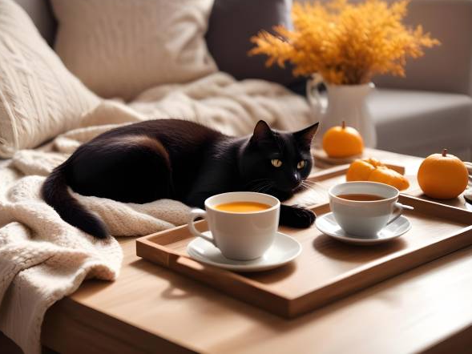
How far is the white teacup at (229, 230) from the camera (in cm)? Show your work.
Edges: (188, 226), (278, 226)
Real span ~ 13.5 cm
Span in pixels = 278 - 188 = 90 px
Focal length ~ 730 px
Distance from the camera = focal length * real span / span in pixels = 730 * 13.5 / 90 = 109.5 cm
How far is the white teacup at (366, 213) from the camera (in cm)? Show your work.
Edges: (329, 208), (413, 208)
Real span ~ 13.8 cm
Span in pixels = 413 - 329 = 84 px
Distance from the camera = focal length * real span / span in pixels = 730 * 13.8 / 84 = 119.9 cm
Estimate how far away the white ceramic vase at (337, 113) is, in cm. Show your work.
Edges: (317, 75), (317, 147)
Real span ~ 19.8 cm
Span in pixels = 147 - 75 = 72 px
Distance from the camera = focal length * real span / span in pixels = 730 * 19.8 / 72 = 200.8 cm
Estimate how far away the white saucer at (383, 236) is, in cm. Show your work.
Edges: (315, 224), (411, 228)
Real span ~ 16.4 cm
Span in pixels = sqrt((411 - 315)**2 + (228 - 224)**2) = 96 px
Distance from the camera = focal length * real span / span in pixels = 730 * 16.4 / 96 = 124.7 cm
